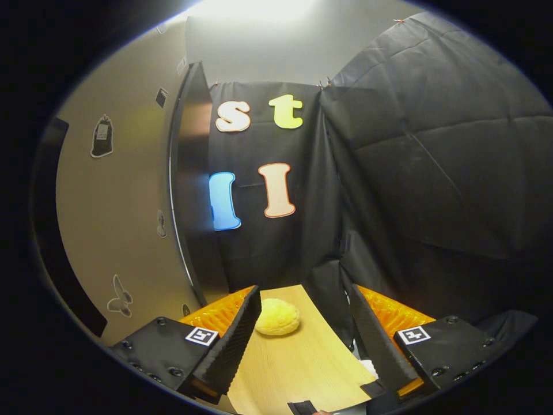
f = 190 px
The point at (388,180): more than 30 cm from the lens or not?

yes

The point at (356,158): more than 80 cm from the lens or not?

no

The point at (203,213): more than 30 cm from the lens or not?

yes

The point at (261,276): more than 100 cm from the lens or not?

no

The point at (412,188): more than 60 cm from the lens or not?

no

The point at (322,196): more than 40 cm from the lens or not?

yes

